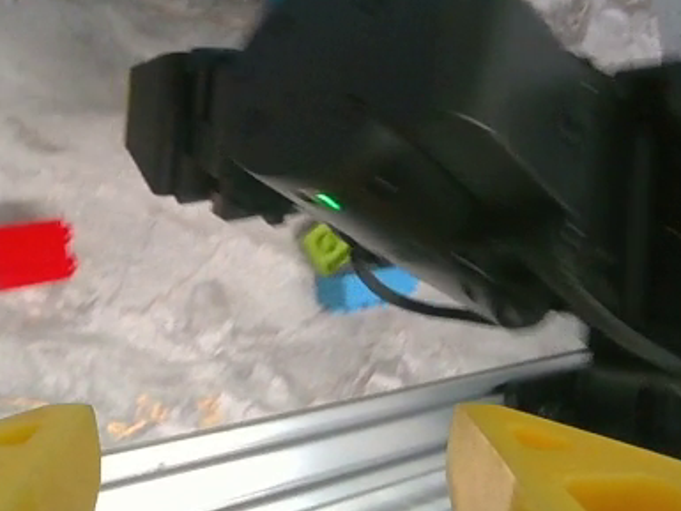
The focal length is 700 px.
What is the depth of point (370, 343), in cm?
48.7
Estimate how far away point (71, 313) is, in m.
0.378
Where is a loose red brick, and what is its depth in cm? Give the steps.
Position in the image: (25, 251)
Edge pixels: (21, 223), (30, 285)
Span in pixels = √((30 − 21)² + (285 − 223)²) = 63 px
Actual span ≈ 3.0 cm
Depth = focal length × actual span ÷ span in pixels = 700 × 3.0 ÷ 63 = 33.3 cm
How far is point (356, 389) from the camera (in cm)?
47.4
